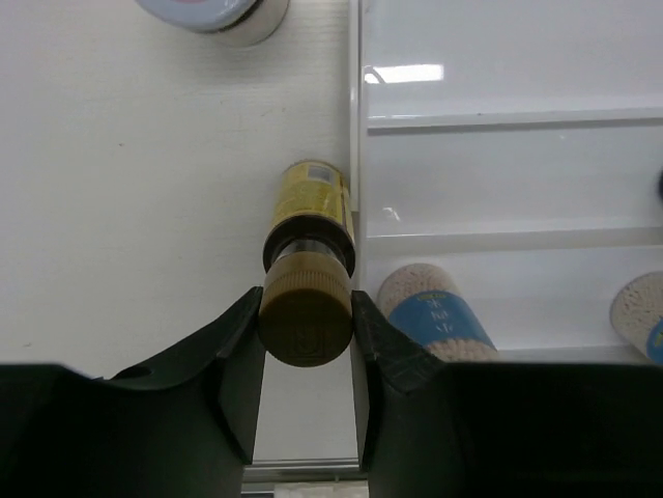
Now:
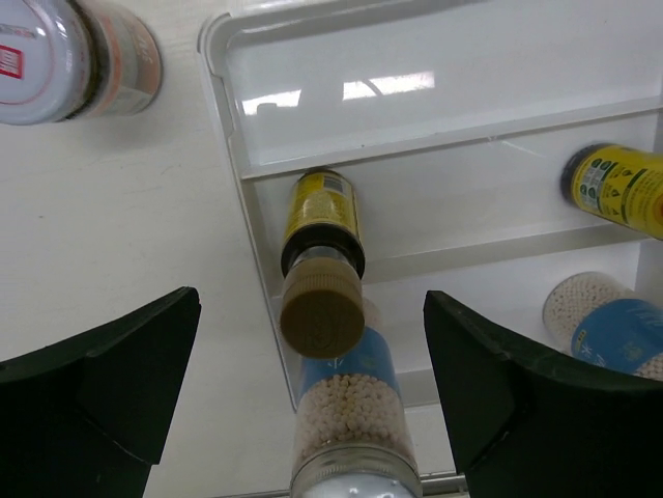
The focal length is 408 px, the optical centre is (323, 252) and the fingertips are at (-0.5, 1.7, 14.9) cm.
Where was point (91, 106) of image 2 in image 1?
[241, 24]
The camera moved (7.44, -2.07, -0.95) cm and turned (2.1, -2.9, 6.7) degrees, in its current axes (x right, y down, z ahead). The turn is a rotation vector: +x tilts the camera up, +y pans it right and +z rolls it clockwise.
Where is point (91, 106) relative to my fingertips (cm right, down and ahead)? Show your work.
Same point in image 1: (241, 24)
Lens distortion: small
With the camera's turn undone = (241, 24) rotated by (-2.1, 2.9, -6.7) degrees = (239, 55)
Parallax in x = 239 − 91 = 148 px
Pixels from centre = 239 − 323 = -84 px
Depth = (focal length × move right − pixels from centre × move ahead) ÷ parallax = (408 × 7.44 − (-84) × (-0.95)) ÷ 148 = (3035.52 − 79.8) ÷ 148 = 2955.72 ÷ 148 = 20.0 cm
Right of the camera ≈ -11.5 cm
Down from the camera ≈ -7.3 cm
From the fingertips = (right, down, depth) − fingertips = (-11.5, -7.3, 20.0) − (-0.5, 1.7, 14.9) = (-11.0, -9.0, 5.1) cm
Between the fingers? no
